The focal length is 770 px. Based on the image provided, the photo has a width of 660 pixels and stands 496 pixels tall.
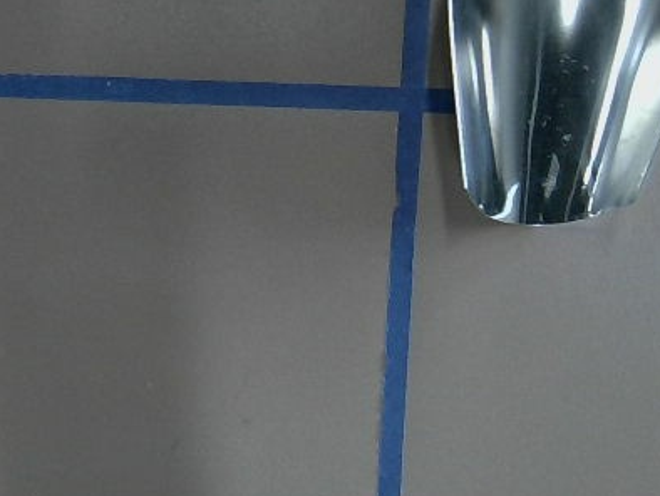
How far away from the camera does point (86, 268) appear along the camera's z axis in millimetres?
320

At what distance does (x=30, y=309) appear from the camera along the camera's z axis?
31.9 centimetres

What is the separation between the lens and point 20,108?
1.037ft

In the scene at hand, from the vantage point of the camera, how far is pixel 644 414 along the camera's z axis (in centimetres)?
34.0

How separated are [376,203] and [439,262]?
36mm

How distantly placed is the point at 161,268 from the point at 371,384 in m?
0.102

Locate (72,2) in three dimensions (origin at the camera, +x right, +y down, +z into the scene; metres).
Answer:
(-0.107, -0.102, 0.316)

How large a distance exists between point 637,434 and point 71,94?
279 millimetres

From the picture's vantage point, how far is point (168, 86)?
1.051 feet

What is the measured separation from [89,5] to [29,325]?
0.448 ft

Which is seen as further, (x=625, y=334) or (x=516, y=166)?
(x=625, y=334)

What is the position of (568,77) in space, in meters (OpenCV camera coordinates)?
(0.090, -0.064, 0.306)

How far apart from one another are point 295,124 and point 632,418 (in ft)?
0.619

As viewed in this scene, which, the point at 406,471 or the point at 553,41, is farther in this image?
the point at 406,471

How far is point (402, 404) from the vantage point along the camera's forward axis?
0.332 metres

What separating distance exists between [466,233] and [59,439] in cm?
19.4

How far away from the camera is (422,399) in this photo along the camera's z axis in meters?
0.333

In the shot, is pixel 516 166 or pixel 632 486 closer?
pixel 516 166

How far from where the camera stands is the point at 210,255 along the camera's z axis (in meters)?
0.324

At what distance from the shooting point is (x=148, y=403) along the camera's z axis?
1.063 ft

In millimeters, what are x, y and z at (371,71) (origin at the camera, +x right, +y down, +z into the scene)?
(17, -73, 327)
